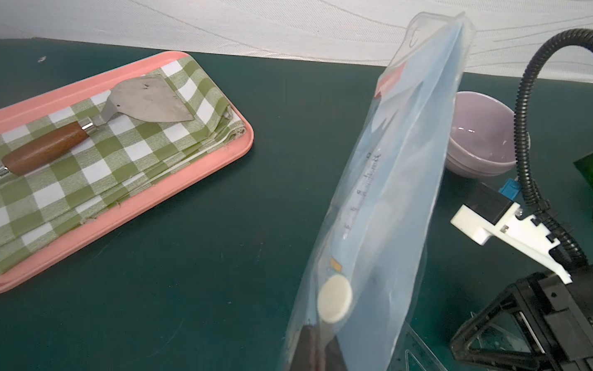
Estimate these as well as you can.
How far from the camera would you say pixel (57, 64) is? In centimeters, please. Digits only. 43.0
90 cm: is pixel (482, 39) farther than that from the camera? No.
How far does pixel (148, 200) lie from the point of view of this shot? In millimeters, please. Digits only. 313
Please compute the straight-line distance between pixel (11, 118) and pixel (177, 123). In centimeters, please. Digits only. 18.1
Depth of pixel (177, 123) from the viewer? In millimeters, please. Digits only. 373
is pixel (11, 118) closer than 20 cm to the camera No.
